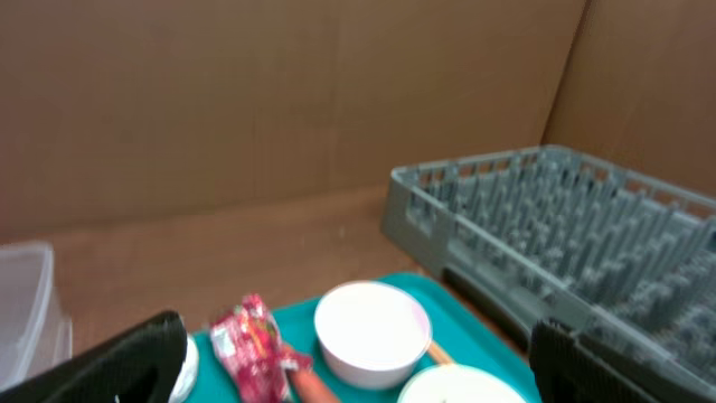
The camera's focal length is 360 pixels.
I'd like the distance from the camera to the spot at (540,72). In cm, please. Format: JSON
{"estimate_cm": 90.3}

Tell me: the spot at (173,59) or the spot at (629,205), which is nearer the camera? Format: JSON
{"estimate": "spot at (173,59)"}

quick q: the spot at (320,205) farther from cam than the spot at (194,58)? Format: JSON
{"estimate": true}

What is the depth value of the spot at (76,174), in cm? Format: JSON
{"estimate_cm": 53.0}

